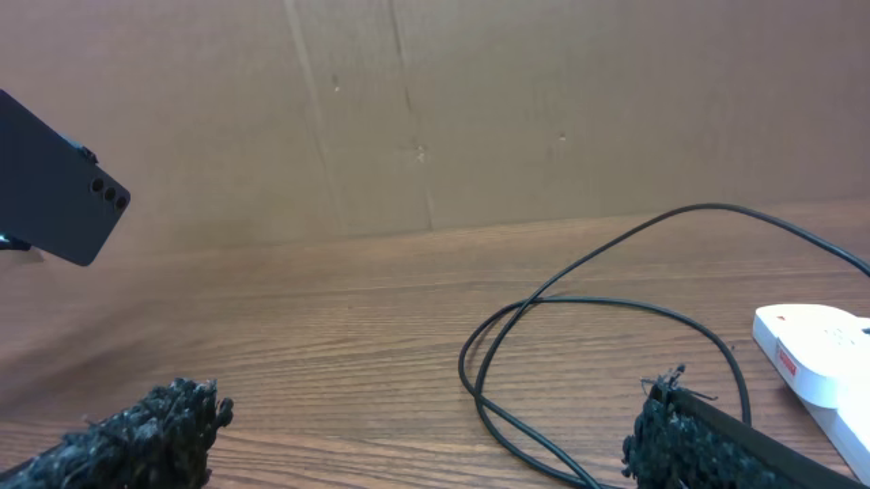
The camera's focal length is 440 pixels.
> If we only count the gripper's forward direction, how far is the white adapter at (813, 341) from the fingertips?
15.4 centimetres
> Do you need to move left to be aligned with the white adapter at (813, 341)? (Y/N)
N
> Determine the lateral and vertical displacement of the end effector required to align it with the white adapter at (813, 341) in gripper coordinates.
24.0 centimetres to the right / 10.0 centimetres down
